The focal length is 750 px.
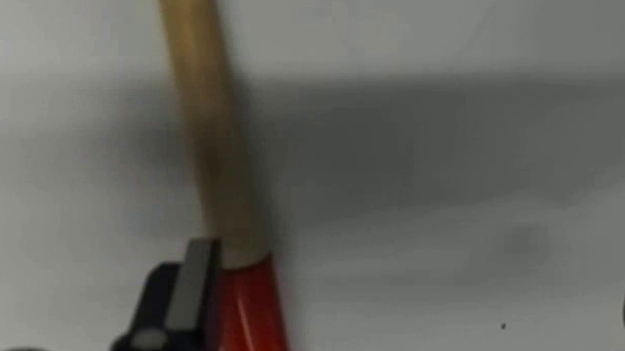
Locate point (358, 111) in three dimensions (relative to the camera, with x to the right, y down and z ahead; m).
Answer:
(0.011, -0.016, 0.183)

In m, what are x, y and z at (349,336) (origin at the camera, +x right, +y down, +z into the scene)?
(0.010, 0.043, 0.200)

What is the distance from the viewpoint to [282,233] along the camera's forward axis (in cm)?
18.7

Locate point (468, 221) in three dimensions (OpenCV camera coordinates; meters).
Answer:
(0.041, 0.012, 0.200)

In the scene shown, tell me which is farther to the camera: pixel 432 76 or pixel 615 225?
pixel 615 225

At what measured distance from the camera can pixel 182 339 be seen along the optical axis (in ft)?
0.381

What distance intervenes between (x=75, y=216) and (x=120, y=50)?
0.040 meters

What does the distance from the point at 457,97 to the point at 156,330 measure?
0.336 feet

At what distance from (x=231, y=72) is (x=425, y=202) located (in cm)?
6.1

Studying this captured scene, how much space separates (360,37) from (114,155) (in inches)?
2.51

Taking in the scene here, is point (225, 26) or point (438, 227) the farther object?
point (438, 227)

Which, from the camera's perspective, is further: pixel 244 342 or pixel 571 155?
pixel 571 155

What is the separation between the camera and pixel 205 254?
5.70 inches

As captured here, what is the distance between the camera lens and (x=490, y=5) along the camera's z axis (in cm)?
18.4

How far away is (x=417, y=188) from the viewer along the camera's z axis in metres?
0.193

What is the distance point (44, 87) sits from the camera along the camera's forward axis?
0.163m

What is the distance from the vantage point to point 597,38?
0.194 meters

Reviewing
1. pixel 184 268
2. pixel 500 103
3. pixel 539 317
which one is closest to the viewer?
pixel 184 268

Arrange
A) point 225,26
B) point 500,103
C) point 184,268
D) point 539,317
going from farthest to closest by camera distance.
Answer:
point 539,317 → point 500,103 → point 225,26 → point 184,268

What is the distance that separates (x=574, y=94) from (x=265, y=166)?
3.24 inches

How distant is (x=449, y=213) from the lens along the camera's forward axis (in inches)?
7.78

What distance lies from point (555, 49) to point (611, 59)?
0.053 feet

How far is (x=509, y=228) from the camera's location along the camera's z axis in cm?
20.3
